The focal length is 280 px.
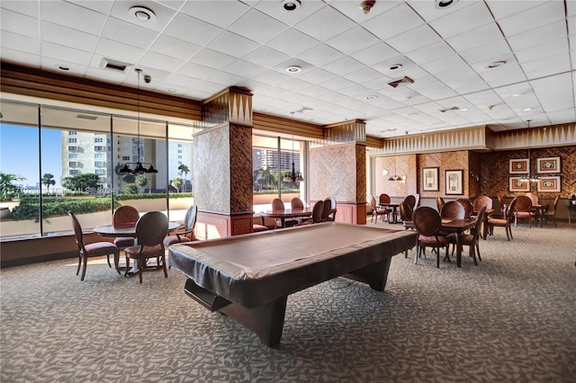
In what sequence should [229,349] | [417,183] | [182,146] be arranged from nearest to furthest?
1. [229,349]
2. [182,146]
3. [417,183]

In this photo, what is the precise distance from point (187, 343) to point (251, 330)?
0.60 metres

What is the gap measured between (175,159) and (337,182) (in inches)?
190

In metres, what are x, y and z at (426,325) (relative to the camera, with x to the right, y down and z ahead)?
(1.43, 1.39, 2.95)

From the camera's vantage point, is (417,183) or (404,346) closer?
(404,346)

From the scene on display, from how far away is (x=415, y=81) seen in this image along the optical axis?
544 cm

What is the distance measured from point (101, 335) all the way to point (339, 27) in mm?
4352

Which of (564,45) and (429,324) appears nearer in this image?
(429,324)

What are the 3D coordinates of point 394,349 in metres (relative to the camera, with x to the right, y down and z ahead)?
(0.95, 1.41, 2.53)

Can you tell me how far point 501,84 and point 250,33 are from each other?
506 centimetres

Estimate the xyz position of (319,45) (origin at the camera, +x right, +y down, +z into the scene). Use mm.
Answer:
(452, -2068, 4012)

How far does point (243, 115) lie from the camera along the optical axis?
6.03 m

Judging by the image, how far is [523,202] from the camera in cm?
923

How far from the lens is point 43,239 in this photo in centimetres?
550

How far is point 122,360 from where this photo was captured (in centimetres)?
241

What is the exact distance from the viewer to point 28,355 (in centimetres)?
248

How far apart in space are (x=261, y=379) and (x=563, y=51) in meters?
5.96

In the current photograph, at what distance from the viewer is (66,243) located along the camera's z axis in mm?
5762

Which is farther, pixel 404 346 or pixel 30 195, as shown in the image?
pixel 30 195

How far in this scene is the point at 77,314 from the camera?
3.27 metres

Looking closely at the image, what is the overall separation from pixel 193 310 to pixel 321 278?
1802 millimetres

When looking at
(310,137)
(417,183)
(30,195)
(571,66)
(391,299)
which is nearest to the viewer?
(391,299)

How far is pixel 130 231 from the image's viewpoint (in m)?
4.31
